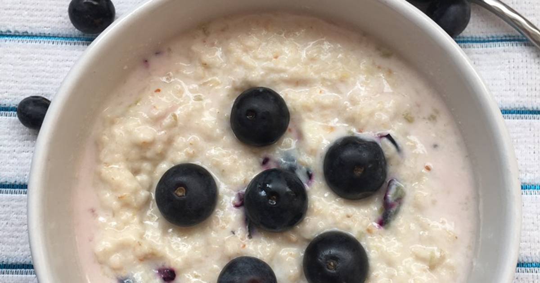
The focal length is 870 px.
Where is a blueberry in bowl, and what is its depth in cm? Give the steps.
Position in the image: (186, 194)
Opposite edges: (171, 223), (201, 166)
Size in the image = √((201 - 171)² + (223 - 166)²) = 64 px
True size ≈ 1.6 cm
Distance from the camera = focal length × true size / size in the image = 870 × 1.6 / 64 = 21.8 cm
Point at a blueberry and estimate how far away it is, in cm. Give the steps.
Position in the image: (354, 167)
Opposite edges: (327, 150), (381, 185)
Size in the image = √((381 - 327)² + (185 - 150)²) = 64 px
True size ≈ 1.7 cm
Distance from the camera = focal length × true size / size in the image = 870 × 1.7 / 64 = 23.1 cm
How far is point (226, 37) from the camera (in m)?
0.245
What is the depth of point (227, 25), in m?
0.245
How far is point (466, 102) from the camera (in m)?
0.233
